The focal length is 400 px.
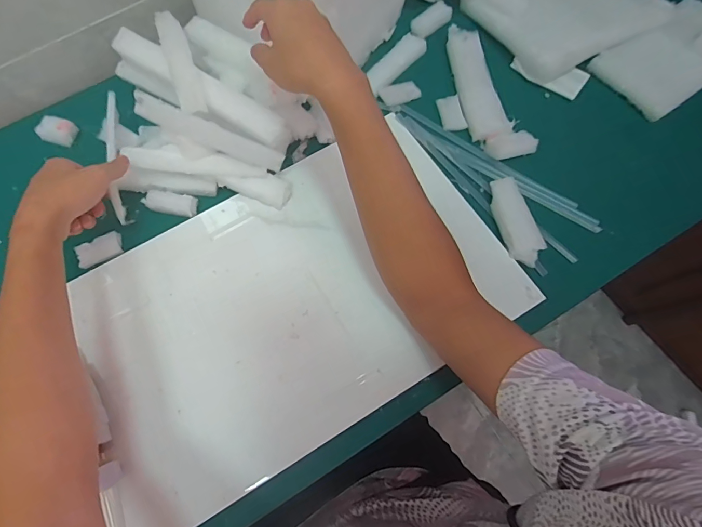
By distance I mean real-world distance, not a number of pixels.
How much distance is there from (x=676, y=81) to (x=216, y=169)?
2.009 feet

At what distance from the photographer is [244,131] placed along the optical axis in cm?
43.5

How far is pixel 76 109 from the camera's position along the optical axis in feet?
1.691

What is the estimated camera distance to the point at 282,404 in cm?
41.4

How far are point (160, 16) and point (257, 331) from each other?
0.403 metres

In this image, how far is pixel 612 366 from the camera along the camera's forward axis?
47.74 inches

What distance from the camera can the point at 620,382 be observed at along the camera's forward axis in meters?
1.213

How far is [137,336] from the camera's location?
0.428 m

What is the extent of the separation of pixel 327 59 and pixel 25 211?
289 millimetres

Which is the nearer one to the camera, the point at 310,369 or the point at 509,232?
the point at 310,369

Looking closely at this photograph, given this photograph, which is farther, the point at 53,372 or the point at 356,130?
the point at 356,130

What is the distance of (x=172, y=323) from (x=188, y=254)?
8.3 cm

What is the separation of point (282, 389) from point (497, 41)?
0.552 metres

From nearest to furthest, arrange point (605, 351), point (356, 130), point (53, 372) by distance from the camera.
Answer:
point (53, 372)
point (356, 130)
point (605, 351)

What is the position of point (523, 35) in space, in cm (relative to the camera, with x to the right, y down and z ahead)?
(22.7, -30.4, 55.5)

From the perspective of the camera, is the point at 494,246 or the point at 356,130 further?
the point at 494,246

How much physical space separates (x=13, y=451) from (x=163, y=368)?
177 millimetres

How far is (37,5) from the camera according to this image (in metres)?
0.485

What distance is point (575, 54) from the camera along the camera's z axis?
1.867ft

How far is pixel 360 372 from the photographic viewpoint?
429 mm

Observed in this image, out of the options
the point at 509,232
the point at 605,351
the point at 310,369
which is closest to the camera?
the point at 310,369

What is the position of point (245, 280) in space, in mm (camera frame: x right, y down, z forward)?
(-123, 20, 453)

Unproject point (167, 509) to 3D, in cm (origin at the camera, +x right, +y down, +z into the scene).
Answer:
(-17.7, 23.6, 36.9)
